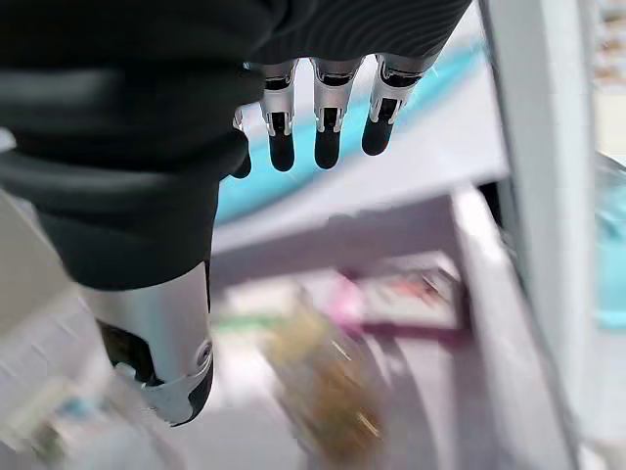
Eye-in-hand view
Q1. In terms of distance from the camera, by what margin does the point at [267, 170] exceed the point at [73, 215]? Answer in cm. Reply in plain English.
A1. 15.7cm more distance.

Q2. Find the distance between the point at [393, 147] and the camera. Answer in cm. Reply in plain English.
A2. Approximately 17.0cm.

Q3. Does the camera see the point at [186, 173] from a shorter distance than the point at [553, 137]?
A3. yes

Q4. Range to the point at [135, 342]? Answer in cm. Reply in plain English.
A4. It's roughly 5.3cm from the lens.

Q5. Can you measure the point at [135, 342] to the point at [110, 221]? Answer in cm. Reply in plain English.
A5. About 2.4cm, straight-line.

